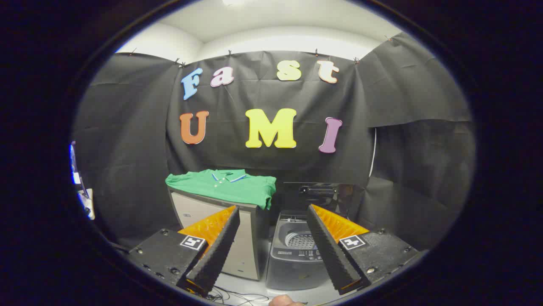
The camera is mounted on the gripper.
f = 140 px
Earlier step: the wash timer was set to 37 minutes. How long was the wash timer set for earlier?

37 minutes

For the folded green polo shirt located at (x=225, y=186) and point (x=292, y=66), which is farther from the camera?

The more distant is point (x=292, y=66).

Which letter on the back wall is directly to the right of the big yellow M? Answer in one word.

I

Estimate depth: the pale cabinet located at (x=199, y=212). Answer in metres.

It's 0.401 meters away.

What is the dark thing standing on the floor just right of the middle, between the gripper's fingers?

It looks like a dark top-loading washing machine with its drum visible.

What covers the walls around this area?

Black fabric curtains

